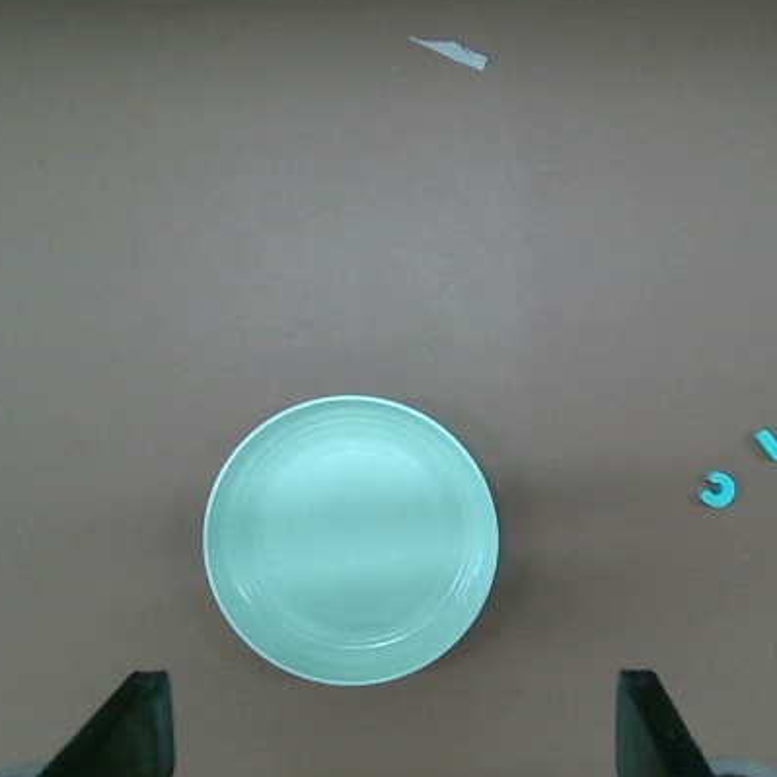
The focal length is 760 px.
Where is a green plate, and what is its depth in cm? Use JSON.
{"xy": [349, 518], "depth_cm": 52.9}
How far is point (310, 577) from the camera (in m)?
0.529
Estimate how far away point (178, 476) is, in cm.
52.9
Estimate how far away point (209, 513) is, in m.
0.504
